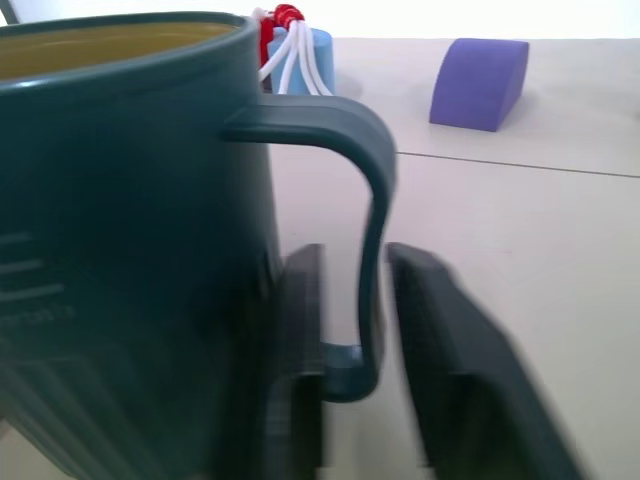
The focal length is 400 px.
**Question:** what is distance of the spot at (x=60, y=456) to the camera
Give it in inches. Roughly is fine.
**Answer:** 4 in

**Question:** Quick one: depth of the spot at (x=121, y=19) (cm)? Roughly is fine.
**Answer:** 11 cm

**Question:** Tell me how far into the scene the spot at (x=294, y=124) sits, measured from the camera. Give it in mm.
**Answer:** 66 mm

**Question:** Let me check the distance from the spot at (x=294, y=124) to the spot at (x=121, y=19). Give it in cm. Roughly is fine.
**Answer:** 8 cm

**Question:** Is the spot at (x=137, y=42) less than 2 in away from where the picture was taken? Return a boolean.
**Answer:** False

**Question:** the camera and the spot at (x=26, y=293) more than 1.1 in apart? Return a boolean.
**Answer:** True

